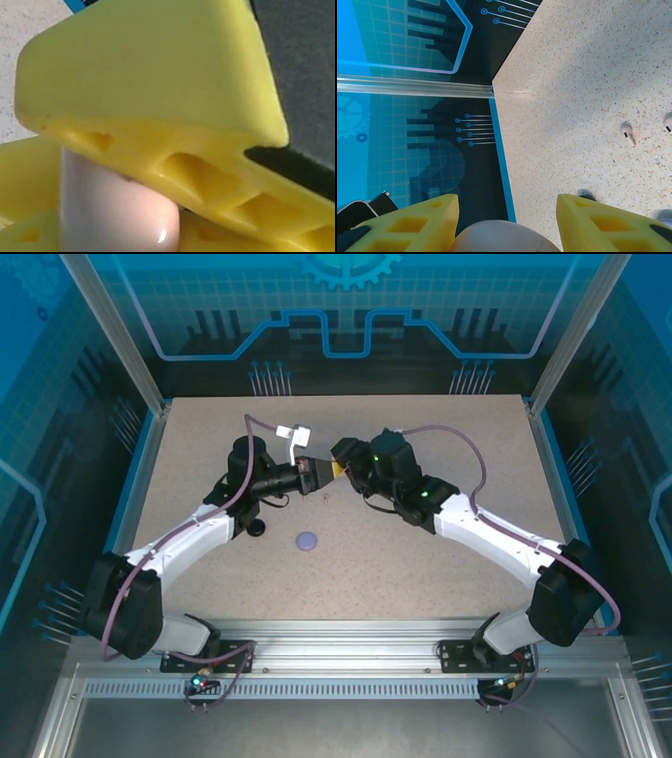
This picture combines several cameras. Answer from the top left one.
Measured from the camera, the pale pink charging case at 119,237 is 7 cm away.
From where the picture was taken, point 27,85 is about 7 cm away.
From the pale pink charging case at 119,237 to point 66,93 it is 2 cm.
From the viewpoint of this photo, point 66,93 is 7 cm away.
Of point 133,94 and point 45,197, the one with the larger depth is point 45,197.
